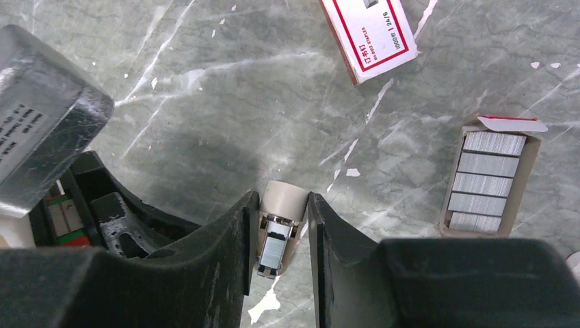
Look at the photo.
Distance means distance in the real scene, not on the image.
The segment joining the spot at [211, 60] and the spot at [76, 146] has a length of 0.120 m.
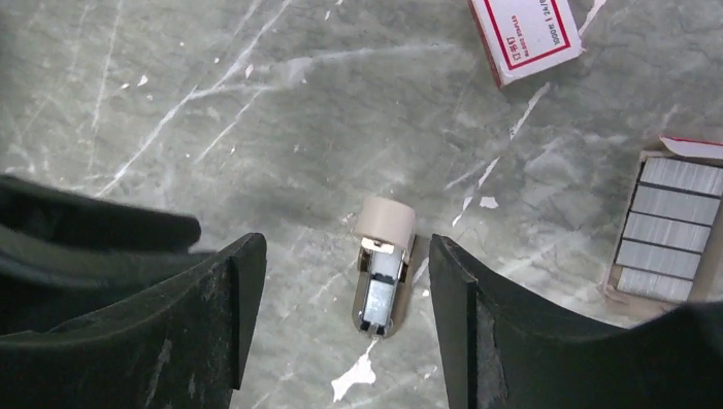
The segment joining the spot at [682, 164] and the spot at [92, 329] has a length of 0.228 m.
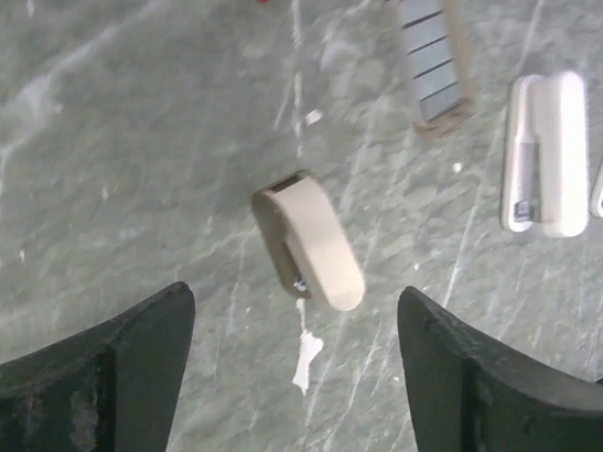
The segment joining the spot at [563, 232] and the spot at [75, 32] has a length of 0.287 m.
